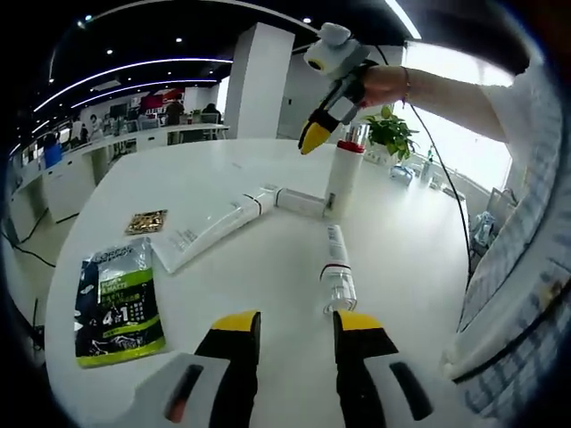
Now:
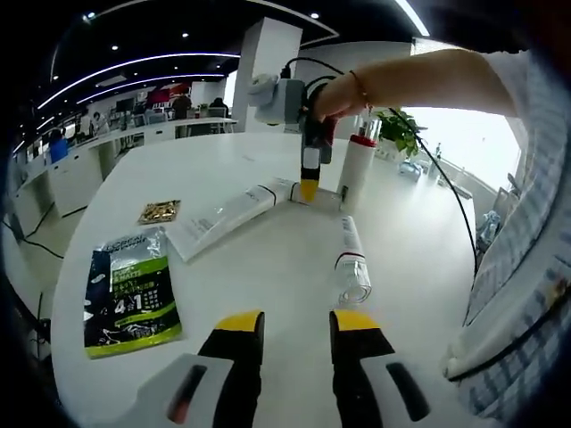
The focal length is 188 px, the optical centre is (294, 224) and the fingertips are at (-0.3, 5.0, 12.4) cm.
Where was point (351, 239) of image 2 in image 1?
[337, 249]
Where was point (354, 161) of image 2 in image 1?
[341, 168]
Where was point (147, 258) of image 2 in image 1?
[133, 269]
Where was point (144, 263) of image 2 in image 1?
[131, 275]
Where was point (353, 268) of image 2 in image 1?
[338, 280]
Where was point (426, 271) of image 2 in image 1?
[418, 276]
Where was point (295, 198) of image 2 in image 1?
[282, 205]
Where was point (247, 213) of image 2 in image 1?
[233, 223]
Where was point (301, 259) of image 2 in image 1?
[286, 269]
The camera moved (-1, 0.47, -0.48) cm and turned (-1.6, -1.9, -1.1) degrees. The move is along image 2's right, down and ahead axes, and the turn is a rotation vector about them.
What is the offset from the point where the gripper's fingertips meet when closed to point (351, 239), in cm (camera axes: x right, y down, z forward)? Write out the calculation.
Same point in image 1: (337, 249)
Lens distortion: small
Corrected for the turn = (337, 249) rotated by (1.6, 1.9, 1.1) degrees = (343, 245)
Parallax in x = 343 − 351 = -8 px, too small to triangulate
Depth by eye ≈ 19.6 cm
Right of the camera ≈ 6.1 cm
Down from the camera ≈ 1.6 cm
From the fingertips = (right, down, depth) − fingertips = (6.1, 1.6, 19.6) − (-0.3, 5.0, 12.4) = (6.4, -3.4, 7.2) cm
If I closed now, would that point be between the fingertips? no
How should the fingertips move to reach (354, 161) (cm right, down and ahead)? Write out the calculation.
Same point in image 1: (341, 168)
Lens distortion: small
Corrected for the turn = (341, 168) rotated by (1.6, 1.9, 1.1) degrees = (349, 163)
Parallax in x = 349 − 354 = -5 px, too small to triangulate
Depth by eye ≈ 27.4 cm
Right of the camera ≈ 9.5 cm
Down from the camera ≈ -9.9 cm
From the fingertips = (right, down, depth) − fingertips = (9.5, -9.9, 27.4) − (-0.3, 5.0, 12.4) = (9.8, -14.9, 15.0) cm
If I closed now, would that point be between the fingertips? no
